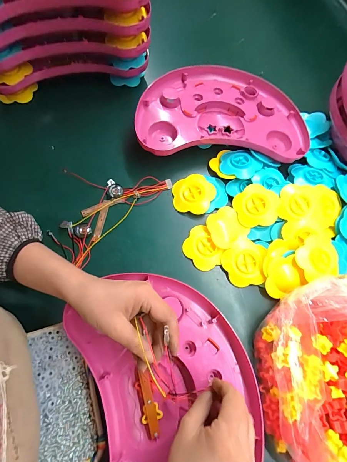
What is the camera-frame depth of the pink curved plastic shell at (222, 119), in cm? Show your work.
Opposite edges: (134, 117), (306, 127)
True size across the view ~ 35.4 cm
Size in pixels = sqrt((306 - 134)**2 + (127 - 117)**2) = 172 px
Focal length ~ 250 px
Distance from the camera = focal length * true size / size in pixels = 250 * 35.4 / 172 = 51.5 cm
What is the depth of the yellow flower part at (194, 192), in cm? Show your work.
Opposite edges: (171, 192), (216, 192)
True size across the view ~ 8.3 cm
Size in pixels = 216 - 171 = 45 px
Distance from the camera = focal length * true size / size in pixels = 250 * 8.3 / 45 = 46.1 cm
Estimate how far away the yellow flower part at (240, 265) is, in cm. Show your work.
Opposite edges: (243, 237), (243, 287)
True size across the view ~ 8.6 cm
Size in pixels = 287 - 237 = 50 px
Distance from the camera = focal length * true size / size in pixels = 250 * 8.6 / 50 = 43.0 cm
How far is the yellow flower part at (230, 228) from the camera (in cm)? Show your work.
Opposite edges: (210, 237), (237, 218)
True size across the view ~ 5.9 cm
Size in pixels = sqrt((237 - 210)**2 + (237 - 218)**2) = 33 px
Distance from the camera = focal length * true size / size in pixels = 250 * 5.9 / 33 = 44.7 cm
